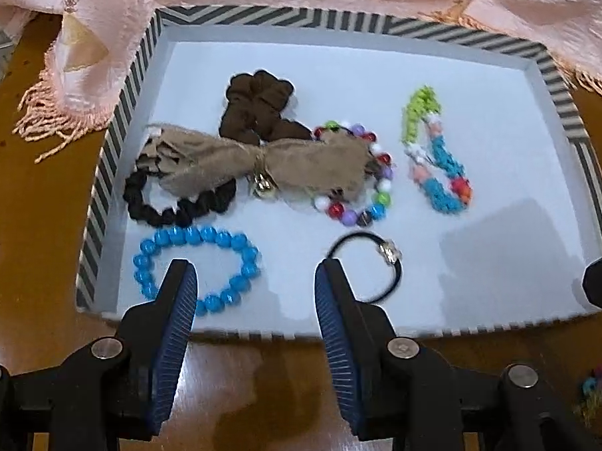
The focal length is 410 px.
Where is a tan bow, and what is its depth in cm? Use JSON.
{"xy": [192, 162], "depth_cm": 22.1}
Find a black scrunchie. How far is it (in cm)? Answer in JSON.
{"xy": [218, 198], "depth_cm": 23.6}
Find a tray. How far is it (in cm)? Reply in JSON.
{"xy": [502, 264], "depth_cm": 22.1}
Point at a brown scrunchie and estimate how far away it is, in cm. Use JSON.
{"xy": [258, 96], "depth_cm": 26.4}
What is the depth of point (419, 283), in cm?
21.8
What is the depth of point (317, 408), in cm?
18.6
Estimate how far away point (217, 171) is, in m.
0.223
